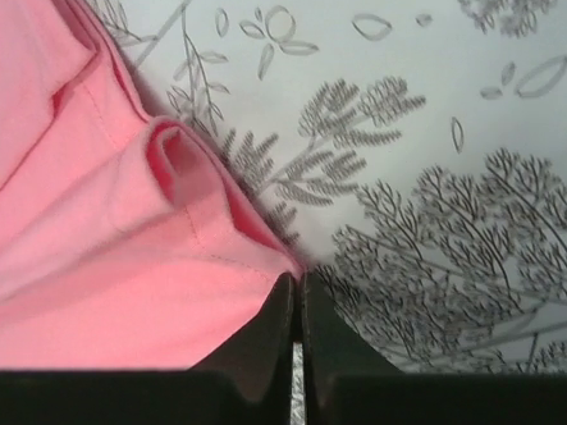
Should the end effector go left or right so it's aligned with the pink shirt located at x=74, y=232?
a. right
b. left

b

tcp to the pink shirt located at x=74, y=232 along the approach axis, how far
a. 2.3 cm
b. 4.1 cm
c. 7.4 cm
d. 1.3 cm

a

